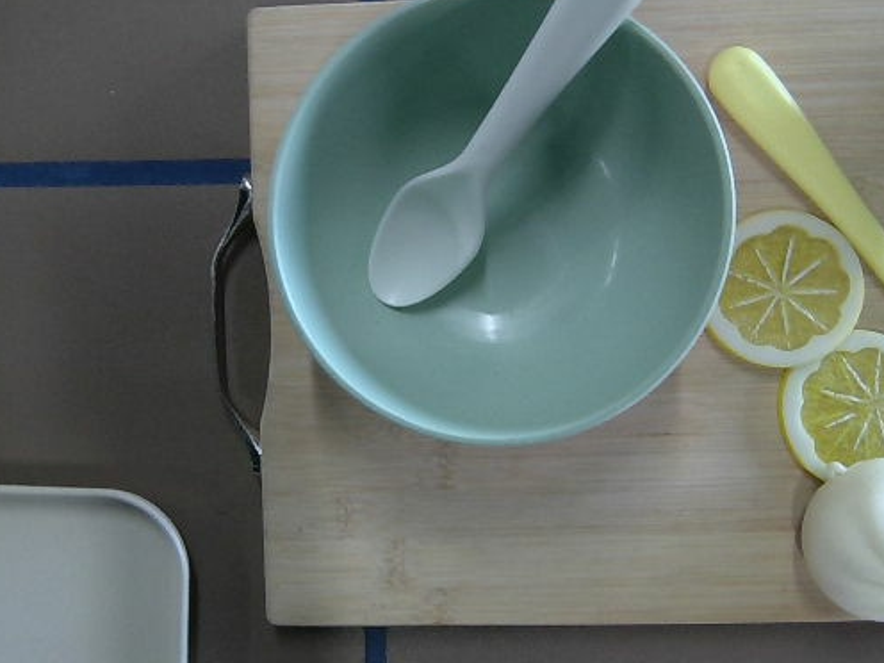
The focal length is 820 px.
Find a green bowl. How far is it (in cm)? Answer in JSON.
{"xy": [589, 291], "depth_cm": 28.2}
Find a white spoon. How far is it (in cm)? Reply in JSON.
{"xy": [430, 234], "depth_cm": 28.1}
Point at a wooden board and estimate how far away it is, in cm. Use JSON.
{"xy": [660, 517], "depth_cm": 31.3}
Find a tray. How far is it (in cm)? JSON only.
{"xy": [9, 617], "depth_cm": 34.3}
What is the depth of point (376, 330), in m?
0.280
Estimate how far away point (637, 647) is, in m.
0.329
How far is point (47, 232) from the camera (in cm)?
33.8
